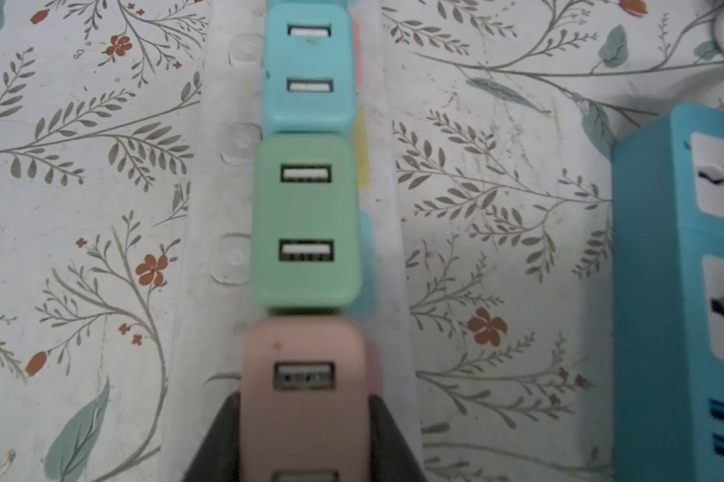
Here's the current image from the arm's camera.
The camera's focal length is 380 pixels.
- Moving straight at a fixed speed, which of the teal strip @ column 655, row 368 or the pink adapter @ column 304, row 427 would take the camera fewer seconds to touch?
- the pink adapter
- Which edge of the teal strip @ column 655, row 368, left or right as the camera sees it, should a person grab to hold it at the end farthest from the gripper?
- right
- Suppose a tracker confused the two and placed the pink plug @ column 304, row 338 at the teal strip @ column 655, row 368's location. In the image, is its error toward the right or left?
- right
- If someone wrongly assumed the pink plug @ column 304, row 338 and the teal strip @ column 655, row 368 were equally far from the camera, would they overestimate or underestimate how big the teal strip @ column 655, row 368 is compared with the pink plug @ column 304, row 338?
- underestimate
